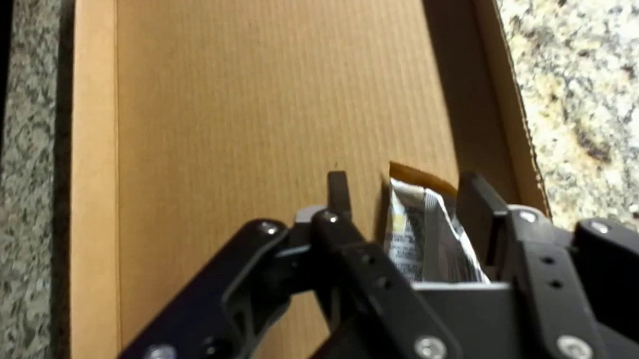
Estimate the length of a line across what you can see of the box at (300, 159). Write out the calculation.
Physical span ≈ 33.5 cm
Opposite edges: (72, 159), (533, 159)
Span in pixels = 533 − 72 = 461 px
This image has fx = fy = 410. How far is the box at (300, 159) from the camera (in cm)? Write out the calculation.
Depth = focal length × physical span ÷ span in pixels = 410 × 33.5 ÷ 461 = 29.8 cm
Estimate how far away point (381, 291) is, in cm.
8.7
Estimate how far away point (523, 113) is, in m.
0.239
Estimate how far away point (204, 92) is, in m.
0.344
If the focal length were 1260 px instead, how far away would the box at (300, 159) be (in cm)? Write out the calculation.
Depth = focal length × physical span ÷ span in pixels = 1260 × 33.5 ÷ 461 = 91.6 cm
